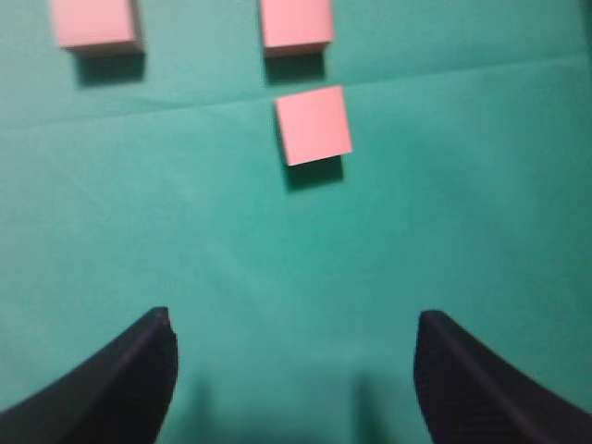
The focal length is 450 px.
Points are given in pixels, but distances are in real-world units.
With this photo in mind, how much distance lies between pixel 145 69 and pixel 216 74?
0.113ft

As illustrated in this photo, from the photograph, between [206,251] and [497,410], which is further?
[206,251]

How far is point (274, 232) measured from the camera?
9.52 inches

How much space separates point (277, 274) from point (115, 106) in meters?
0.119

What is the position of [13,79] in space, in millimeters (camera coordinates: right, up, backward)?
(-136, 60, -219)

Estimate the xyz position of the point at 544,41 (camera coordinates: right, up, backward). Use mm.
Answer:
(131, 87, -243)

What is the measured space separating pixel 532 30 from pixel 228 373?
246mm

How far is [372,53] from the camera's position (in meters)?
0.234

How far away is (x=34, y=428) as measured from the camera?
66 millimetres

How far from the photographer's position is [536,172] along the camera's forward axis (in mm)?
251

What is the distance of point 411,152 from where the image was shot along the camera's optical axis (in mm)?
243

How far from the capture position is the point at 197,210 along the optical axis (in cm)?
23.6

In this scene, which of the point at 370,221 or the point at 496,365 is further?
the point at 370,221

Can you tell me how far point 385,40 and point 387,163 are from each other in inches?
2.47

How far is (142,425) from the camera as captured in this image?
0.316 ft

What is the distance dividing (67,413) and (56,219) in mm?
182

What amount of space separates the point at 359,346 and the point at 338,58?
0.513ft

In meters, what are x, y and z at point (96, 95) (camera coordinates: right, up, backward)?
(-0.098, 0.054, -0.223)

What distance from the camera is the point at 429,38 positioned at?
0.236 metres

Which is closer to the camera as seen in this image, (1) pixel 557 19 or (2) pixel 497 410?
(2) pixel 497 410

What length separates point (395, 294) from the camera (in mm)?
253
